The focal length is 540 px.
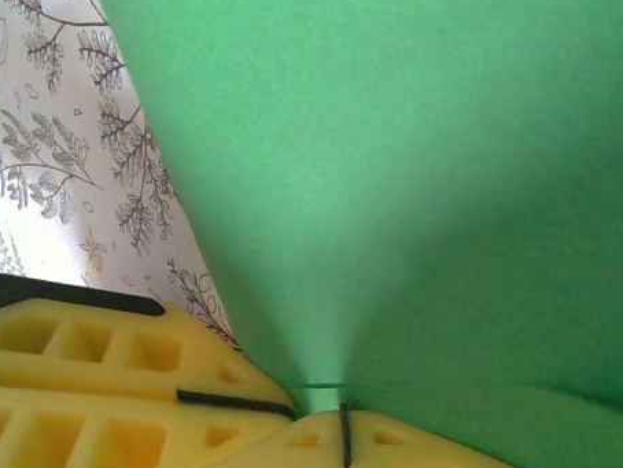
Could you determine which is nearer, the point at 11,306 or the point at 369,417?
the point at 369,417

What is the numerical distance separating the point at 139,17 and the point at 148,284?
67 mm

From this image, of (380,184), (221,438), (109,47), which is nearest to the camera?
(380,184)

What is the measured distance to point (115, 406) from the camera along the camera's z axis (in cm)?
9.1

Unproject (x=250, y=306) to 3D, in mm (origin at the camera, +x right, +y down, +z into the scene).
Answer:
(-11, 14, 102)

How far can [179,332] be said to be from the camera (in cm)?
11.1

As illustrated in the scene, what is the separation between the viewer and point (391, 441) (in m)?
0.08

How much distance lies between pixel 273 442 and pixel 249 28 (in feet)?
0.20

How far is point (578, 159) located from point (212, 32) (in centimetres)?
5.9

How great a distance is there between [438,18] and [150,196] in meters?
0.08

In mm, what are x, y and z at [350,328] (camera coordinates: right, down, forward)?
(6, 15, 83)

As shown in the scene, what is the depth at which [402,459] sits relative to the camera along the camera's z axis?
0.07 meters

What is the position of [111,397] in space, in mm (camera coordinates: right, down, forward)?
(-34, 28, 92)

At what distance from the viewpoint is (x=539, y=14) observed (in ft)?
0.16

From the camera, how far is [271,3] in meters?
0.07

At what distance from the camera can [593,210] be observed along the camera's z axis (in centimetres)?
5.1

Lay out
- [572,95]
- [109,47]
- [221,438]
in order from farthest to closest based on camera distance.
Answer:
[109,47] → [221,438] → [572,95]

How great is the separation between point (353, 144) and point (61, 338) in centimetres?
6.9

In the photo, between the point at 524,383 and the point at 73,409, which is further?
the point at 73,409

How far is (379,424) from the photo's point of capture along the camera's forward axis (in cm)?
8.3

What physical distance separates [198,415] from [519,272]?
6.1cm

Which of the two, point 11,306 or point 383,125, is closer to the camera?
point 383,125

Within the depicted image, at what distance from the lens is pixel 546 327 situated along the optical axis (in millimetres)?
59
